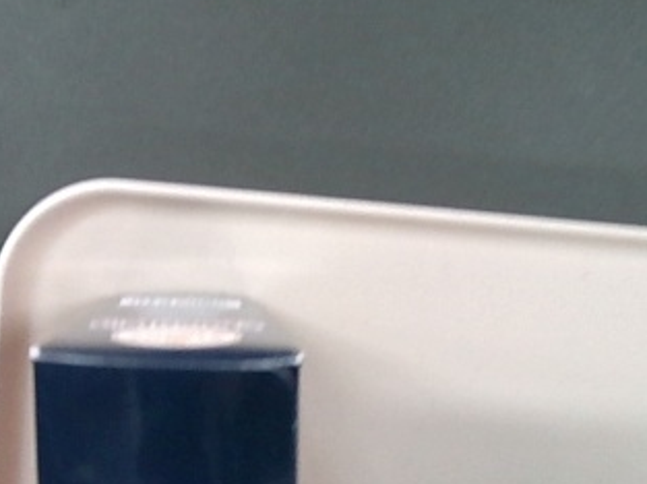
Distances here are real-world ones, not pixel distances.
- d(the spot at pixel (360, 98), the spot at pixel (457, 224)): 5 cm
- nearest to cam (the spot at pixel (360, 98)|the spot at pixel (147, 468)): The spot at pixel (147, 468)
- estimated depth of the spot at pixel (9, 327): 22 cm
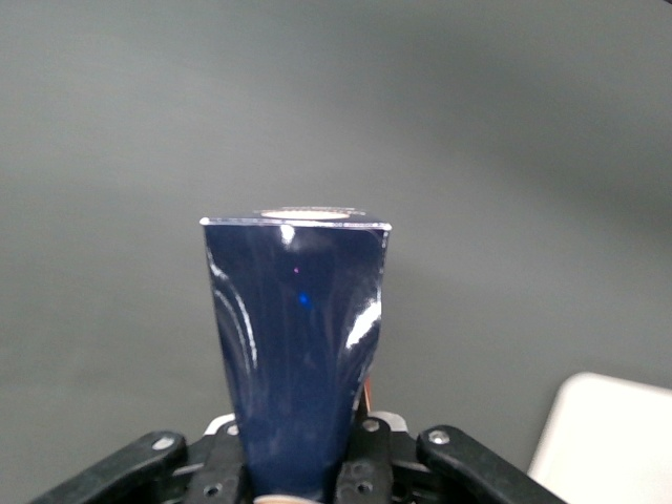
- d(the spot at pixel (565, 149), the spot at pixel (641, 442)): 36 cm
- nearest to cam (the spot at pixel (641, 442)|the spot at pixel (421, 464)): The spot at pixel (421, 464)
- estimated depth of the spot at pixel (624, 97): 40 cm
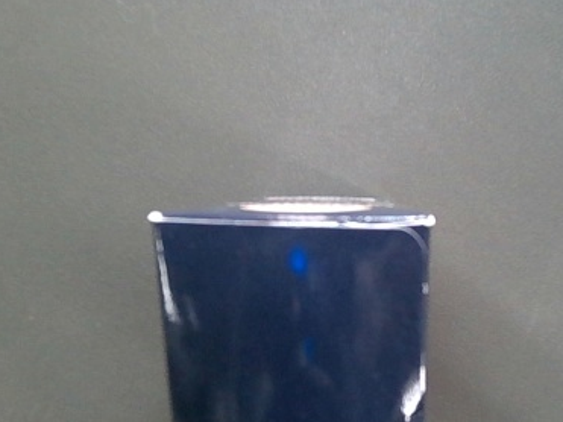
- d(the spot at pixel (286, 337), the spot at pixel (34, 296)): 17 cm
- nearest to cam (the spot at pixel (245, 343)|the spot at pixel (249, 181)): The spot at pixel (245, 343)
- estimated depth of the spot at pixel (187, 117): 22 cm
